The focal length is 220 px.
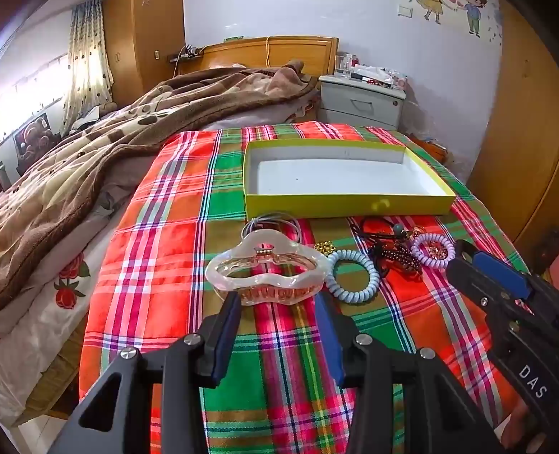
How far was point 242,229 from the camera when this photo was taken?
224 mm

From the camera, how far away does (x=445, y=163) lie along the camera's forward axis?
1.000 m

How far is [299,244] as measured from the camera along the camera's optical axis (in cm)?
16.7

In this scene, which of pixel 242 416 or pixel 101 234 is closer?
pixel 242 416

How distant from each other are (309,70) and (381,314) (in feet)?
4.731

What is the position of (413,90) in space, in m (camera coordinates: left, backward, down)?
(-0.821, -0.981, -0.852)

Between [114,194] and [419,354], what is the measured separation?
56.6 centimetres

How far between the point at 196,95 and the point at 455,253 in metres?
1.179

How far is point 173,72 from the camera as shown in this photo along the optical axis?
4.874 ft

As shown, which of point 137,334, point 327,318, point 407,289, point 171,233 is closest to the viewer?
point 327,318

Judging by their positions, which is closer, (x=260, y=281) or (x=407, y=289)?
(x=260, y=281)

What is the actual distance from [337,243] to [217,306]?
12.8cm

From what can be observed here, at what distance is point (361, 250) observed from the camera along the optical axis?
0.682 feet

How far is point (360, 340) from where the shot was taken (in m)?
0.072

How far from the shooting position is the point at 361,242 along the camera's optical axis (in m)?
0.214

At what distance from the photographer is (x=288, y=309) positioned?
0.538 ft

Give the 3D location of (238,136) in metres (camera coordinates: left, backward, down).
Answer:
(0.079, -0.403, -0.179)

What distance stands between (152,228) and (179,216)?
0.118 ft

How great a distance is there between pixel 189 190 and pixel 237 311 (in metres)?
0.223

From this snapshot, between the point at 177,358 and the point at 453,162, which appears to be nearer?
the point at 177,358

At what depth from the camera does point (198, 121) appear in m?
0.548

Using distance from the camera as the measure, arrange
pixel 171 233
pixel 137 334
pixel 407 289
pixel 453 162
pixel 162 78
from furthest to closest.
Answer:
pixel 162 78 > pixel 453 162 > pixel 171 233 > pixel 407 289 > pixel 137 334

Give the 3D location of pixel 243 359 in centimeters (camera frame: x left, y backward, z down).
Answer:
(2.5, -13.2, 9.1)
